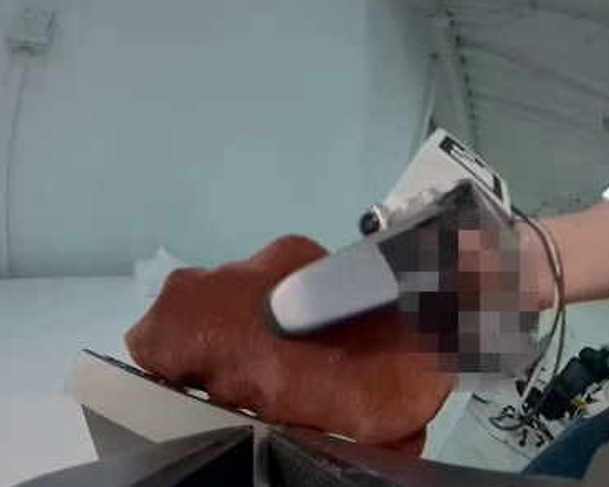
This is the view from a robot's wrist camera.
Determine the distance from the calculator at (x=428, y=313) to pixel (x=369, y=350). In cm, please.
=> no calculator visible
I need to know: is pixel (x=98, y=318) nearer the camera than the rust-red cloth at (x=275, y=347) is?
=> no
